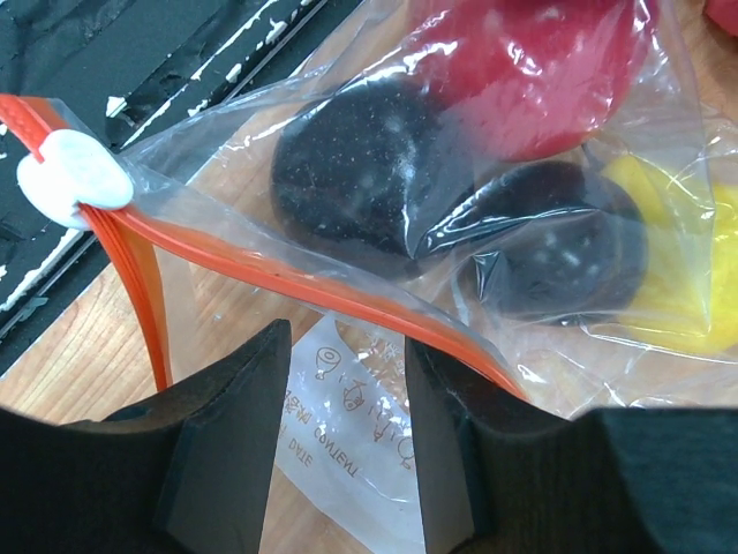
After mirroring the image left-to-right, which would appear higher, the red fruit at <534, 74> or the orange zip strip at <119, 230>? -> The red fruit.
Cropping slivers off the image's lower edge, which object is lost sooner, the red fruit at <534, 74> or the orange zip strip? -> The orange zip strip.
To centre the orange zip strip in a zoomed-in view, which direction should the view window pan, left or right? -> Left.
Pulled directly away from the camera, would the red fruit at <534, 74> lead the way ahead of the orange zip strip? -> Yes.
To set a cup down right next to the red fruit at <534, 74>, which side of the image should it go on, right or left? -> Right.
Does moving the red fruit at <534, 74> a short way to the left in the image take it farther from the orange zip strip? -> No.
